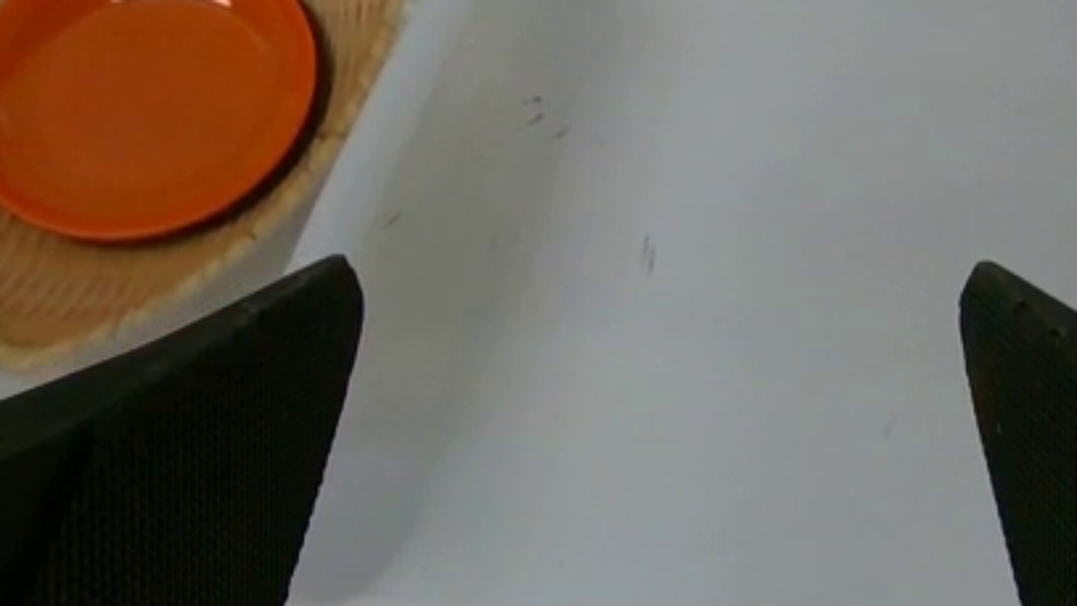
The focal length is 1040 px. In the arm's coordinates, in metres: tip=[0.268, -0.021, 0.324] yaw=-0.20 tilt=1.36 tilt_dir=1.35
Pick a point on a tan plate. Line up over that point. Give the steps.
Tan plate: at (35, 297)
Going straight down, the gripper lands at: (618, 552)
Offset right in the picture ≈ -0.231 m
Offset up in the picture ≈ 0.082 m
Picture right, in the arm's axes = (cos(yaw), sin(yaw)) = (cos(-0.20), sin(-0.20)) = (0.980, -0.199)
Picture up, in the arm's axes = (-sin(yaw), cos(yaw)) = (0.199, 0.980)
Move = offset right × picture right + offset up × picture up = -0.231 × (0.980, -0.199) + 0.082 × (0.199, 0.980) = (-0.210, 0.126) m
New position = tip + move = (0.268, -0.021) + (-0.210, 0.126) = (0.058, 0.105) m
Length of the move = √((-0.210)² + 0.126²) = 0.245 m
Lined up before the move (within 0.02 m)? 0.245 ≥ 0.02, so no
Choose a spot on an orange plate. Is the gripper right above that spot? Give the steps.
Orange plate: at (136, 86)
Going straight down, the gripper lands at: (618, 552)
Offset right in the picture ≈ -0.224 m
Offset up in the picture ≈ 0.186 m
Picture right, in the arm's axes = (cos(yaw), sin(yaw)) = (cos(-0.20), sin(-0.20)) = (0.980, -0.199)
Picture up, in the arm's axes = (-sin(yaw), cos(yaw)) = (0.199, 0.980)
Move = offset right × picture right + offset up × picture up = -0.224 × (0.980, -0.199) + 0.186 × (0.199, 0.980) = (-0.183, 0.227) m
New position = tip + move = (0.268, -0.021) + (-0.183, 0.227) = (0.085, 0.206) m
Length of the move = √((-0.183)² + 0.227²) = 0.292 m
Lined up (within 0.02 m)? 0.292 ≥ 0.02, so no
